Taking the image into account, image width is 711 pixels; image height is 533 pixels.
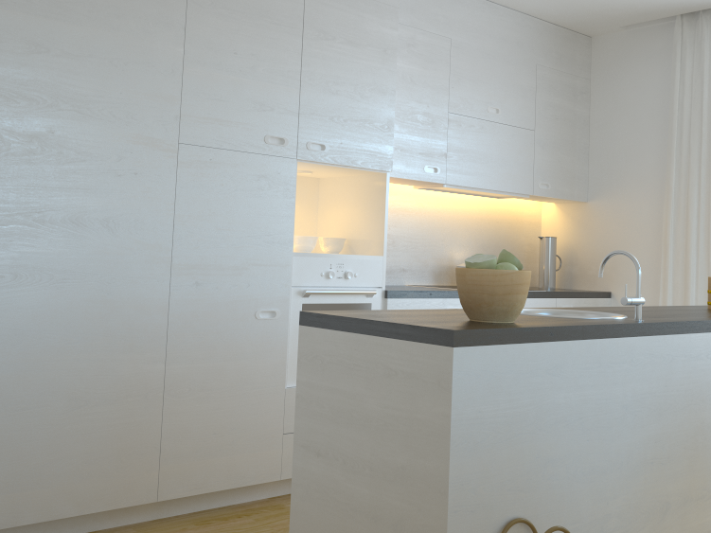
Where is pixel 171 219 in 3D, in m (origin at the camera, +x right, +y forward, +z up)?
(-0.75, 3.46, 0.20)

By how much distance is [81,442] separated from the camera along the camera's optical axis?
3.26 m

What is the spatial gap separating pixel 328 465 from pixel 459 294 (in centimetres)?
57

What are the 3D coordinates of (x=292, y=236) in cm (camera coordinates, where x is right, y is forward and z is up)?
(-29, 385, 14)

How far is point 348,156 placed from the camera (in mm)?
4047

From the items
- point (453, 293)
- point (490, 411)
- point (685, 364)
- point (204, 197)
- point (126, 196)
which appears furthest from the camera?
point (453, 293)

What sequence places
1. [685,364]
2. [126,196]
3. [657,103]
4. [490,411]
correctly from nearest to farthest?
[490,411]
[685,364]
[126,196]
[657,103]

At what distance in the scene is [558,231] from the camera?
5.86 meters

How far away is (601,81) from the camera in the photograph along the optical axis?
220 inches

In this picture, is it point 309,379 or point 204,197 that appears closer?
point 309,379

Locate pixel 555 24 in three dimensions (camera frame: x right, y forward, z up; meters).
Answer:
(1.32, 5.39, 1.60)

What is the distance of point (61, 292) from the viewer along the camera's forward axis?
10.4 ft

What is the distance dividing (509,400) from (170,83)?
207 cm

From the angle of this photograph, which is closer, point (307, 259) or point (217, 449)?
point (217, 449)

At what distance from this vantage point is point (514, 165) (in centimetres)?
516

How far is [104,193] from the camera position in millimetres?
3271

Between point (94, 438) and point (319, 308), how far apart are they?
1.17m

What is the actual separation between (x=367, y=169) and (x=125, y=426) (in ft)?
5.44

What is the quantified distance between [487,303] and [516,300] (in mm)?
80

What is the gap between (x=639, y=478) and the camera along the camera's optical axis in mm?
2469

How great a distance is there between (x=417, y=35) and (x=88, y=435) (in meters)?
2.69

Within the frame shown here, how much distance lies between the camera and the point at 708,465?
2737mm

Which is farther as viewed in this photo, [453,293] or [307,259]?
[453,293]
